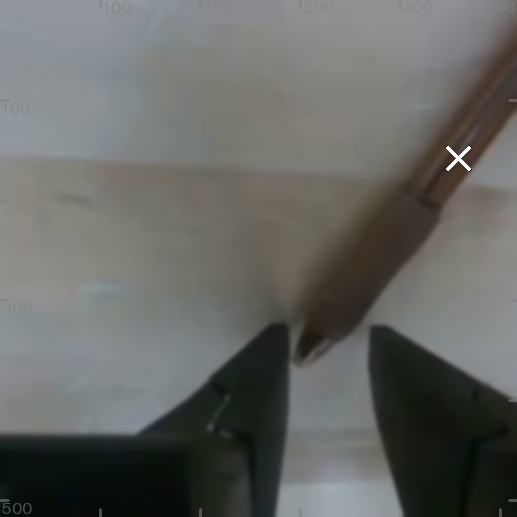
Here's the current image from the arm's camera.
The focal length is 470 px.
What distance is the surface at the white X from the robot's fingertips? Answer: 4.9 cm.
